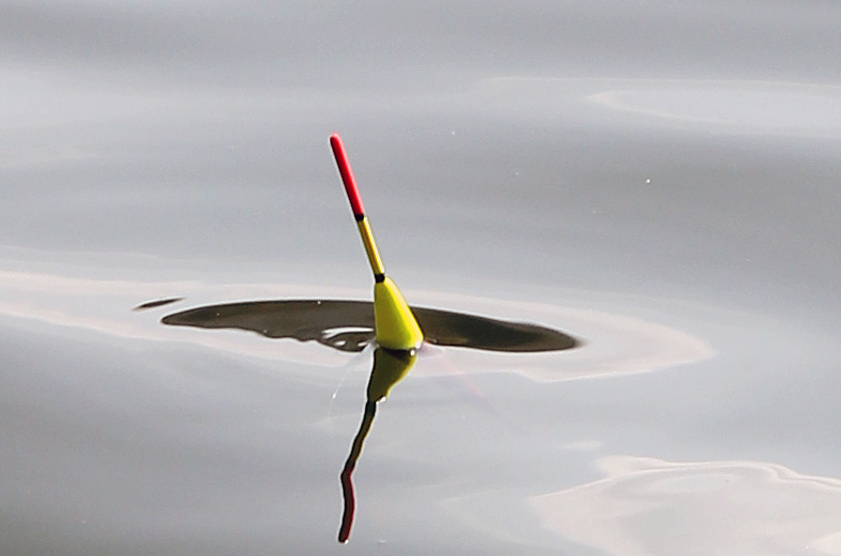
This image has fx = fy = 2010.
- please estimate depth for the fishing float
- 32.8 in.
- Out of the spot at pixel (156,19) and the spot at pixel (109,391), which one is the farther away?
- The spot at pixel (156,19).
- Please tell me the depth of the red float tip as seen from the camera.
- 32.6 in.
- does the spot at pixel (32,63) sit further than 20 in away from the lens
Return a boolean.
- True
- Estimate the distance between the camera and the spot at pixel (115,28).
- 44.8 in.
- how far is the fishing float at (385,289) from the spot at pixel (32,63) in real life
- 14.7 in.
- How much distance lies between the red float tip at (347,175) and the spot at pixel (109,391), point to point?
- 5.2 in.
